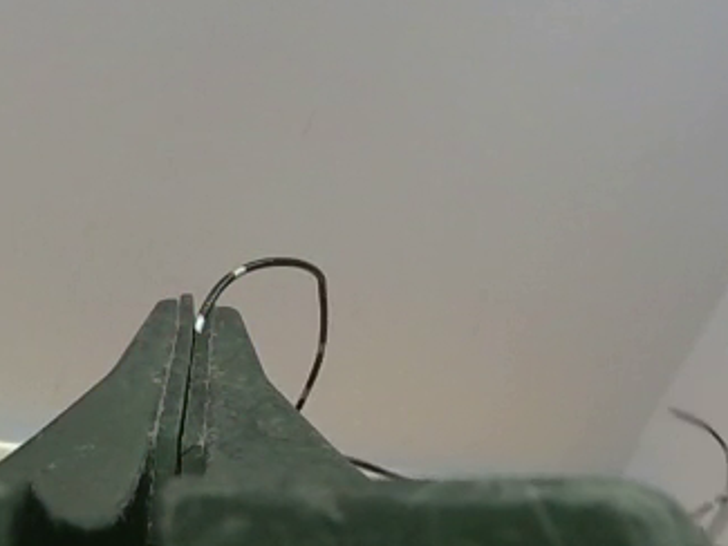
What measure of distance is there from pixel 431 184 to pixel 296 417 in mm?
680

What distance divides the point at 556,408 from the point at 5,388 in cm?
57.0

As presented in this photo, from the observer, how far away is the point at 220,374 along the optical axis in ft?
0.354

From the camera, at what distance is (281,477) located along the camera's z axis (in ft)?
0.259

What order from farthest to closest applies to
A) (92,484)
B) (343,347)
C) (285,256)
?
(343,347) → (285,256) → (92,484)

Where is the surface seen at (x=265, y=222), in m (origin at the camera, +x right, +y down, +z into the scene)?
(-0.081, -0.041, 0.711)

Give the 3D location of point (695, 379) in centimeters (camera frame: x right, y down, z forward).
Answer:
(35.6, 11.4, 102.1)

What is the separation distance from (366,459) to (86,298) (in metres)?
0.346

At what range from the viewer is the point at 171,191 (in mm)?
662

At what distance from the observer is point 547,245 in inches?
33.74

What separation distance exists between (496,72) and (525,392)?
0.353 m

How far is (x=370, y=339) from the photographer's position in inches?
32.18

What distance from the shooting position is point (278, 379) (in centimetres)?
79.2

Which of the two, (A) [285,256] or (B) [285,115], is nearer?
(B) [285,115]

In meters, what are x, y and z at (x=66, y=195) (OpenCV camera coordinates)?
(-0.221, -0.057, 0.626)

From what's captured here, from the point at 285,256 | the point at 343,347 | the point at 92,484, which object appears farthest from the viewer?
the point at 343,347

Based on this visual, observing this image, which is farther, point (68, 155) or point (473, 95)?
point (473, 95)

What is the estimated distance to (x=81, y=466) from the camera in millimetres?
79

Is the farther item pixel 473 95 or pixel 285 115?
pixel 473 95

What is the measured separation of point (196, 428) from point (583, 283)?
2.763 ft

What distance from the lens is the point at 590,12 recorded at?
0.755 metres

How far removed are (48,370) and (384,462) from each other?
0.361 meters

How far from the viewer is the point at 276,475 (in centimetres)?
7.9
